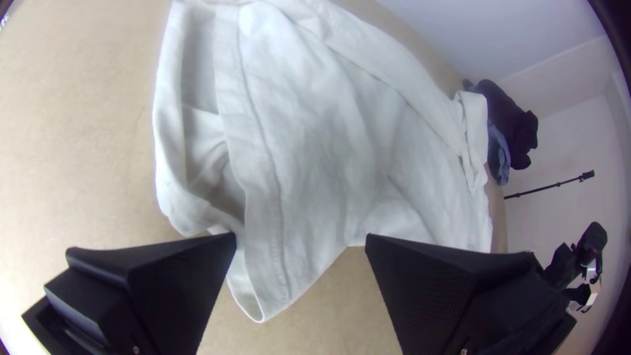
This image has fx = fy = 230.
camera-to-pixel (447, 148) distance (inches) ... 11.4
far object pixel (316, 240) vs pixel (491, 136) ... pixel (491, 136)
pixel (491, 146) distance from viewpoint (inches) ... 18.0
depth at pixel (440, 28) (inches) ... 18.9
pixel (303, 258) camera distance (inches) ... 5.2
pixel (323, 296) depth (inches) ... 5.6
